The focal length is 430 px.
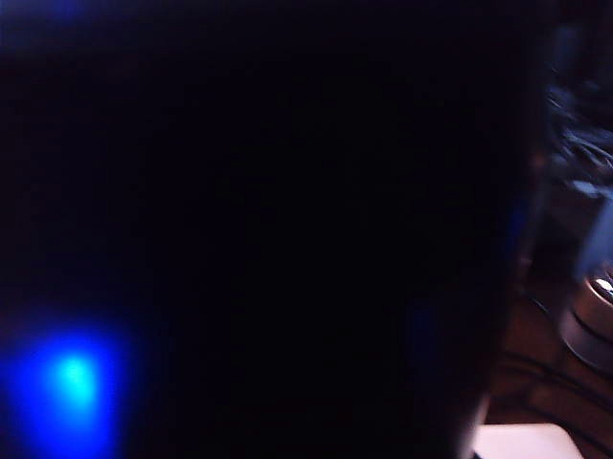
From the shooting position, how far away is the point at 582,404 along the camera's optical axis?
0.294 metres

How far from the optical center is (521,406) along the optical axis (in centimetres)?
29.0

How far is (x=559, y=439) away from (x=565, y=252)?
0.777 feet

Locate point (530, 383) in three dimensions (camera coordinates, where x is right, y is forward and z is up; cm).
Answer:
(15.3, 30.7, -11.0)

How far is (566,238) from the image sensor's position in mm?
427

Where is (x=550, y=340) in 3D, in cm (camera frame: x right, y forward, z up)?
(18.8, 34.6, -8.9)

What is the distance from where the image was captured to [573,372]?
319mm

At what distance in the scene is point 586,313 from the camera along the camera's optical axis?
31.9 centimetres

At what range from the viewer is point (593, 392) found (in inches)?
11.96

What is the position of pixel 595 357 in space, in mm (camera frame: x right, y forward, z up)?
(207, 319, -94)

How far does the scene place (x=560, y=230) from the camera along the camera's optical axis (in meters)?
0.435

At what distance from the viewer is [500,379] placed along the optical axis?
1.012 ft

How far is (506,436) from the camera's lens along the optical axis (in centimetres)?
23.8
